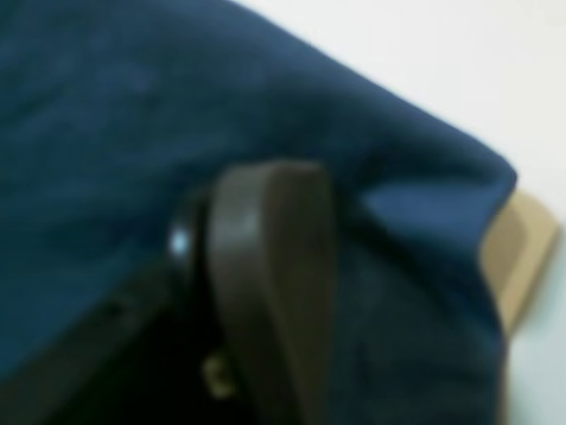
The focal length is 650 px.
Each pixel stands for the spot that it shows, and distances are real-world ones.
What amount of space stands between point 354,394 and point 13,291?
6.0 cm

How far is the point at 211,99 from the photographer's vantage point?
0.117 m

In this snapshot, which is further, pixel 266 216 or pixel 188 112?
pixel 188 112

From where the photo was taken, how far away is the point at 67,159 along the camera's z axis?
0.124 meters

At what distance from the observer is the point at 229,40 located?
0.117 m

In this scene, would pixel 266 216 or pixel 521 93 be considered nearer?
pixel 266 216

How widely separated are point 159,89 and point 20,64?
0.024 meters

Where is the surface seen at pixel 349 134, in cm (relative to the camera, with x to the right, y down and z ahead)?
(1.1, -1.3, 10.9)

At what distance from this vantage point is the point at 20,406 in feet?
0.235

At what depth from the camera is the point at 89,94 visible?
0.124 m

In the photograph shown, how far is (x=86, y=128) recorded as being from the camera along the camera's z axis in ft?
0.405

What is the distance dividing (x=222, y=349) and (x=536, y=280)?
56mm

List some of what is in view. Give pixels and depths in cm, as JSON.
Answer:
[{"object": "t-shirt", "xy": [1, 133], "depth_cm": 12.7}]

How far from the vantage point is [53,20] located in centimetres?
12.6

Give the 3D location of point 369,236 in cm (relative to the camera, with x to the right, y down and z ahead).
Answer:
(1.4, 0.4, 10.7)

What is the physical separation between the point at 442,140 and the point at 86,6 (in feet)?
0.211

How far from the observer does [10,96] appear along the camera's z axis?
127mm
